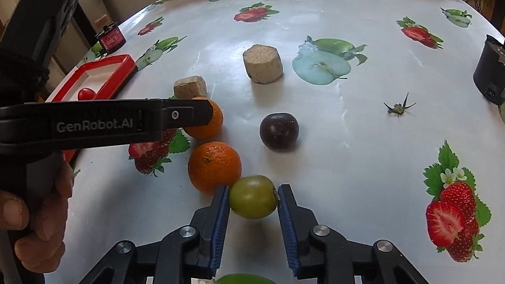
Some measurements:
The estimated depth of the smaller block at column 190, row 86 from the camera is 194 mm.
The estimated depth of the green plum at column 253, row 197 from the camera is 108 mm.
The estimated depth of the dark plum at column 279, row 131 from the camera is 144 mm.
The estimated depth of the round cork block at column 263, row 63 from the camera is 183 mm.
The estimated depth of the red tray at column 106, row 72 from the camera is 324 mm.
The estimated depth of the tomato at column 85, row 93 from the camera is 242 mm.
